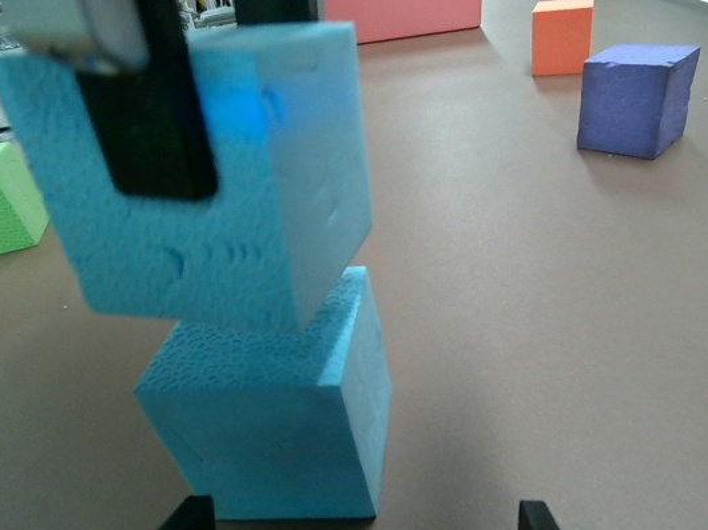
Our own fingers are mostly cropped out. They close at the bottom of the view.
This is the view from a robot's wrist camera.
Prompt: On which side, left or right, of the fingers is the block @ (635,99)?
Response: right

Prompt: Report the distance the block @ (635,99) lies ahead of the fingertips along the gripper's heading. Roughly is fine. Spell it out.
Response: two hundred ten millimetres

